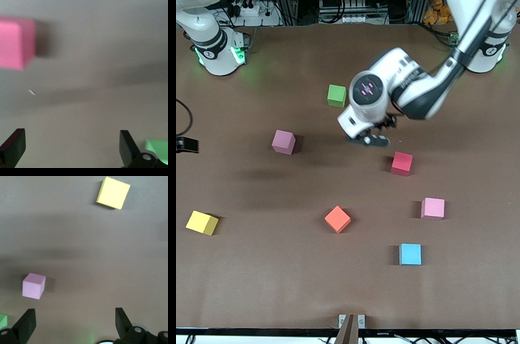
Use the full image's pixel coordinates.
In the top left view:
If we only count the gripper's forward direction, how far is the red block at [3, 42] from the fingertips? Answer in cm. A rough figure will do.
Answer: 4 cm
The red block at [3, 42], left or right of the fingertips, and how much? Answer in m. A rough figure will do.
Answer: left: 0.09 m
